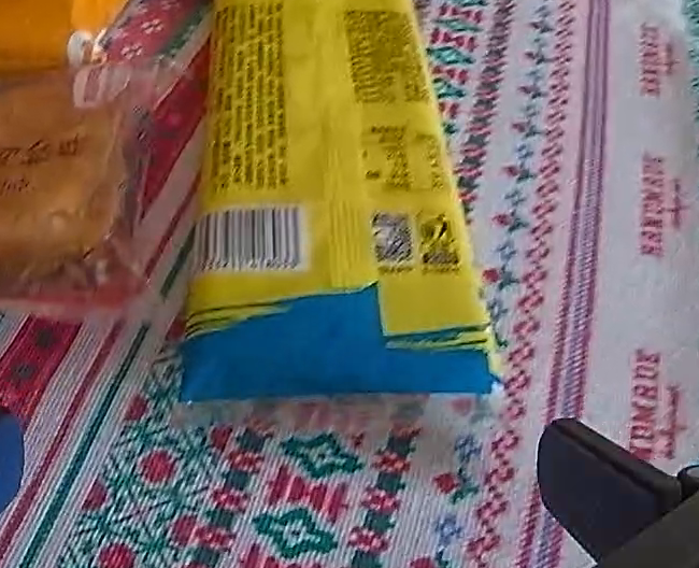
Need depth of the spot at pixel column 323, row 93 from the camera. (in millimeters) 212 millimeters
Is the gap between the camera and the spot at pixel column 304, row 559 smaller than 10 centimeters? No
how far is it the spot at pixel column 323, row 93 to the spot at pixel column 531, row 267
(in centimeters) 7.2 centimeters
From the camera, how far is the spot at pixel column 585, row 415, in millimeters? 173 millimeters
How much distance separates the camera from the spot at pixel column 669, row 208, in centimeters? 21.2 centimeters
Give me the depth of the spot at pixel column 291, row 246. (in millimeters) 179 millimeters
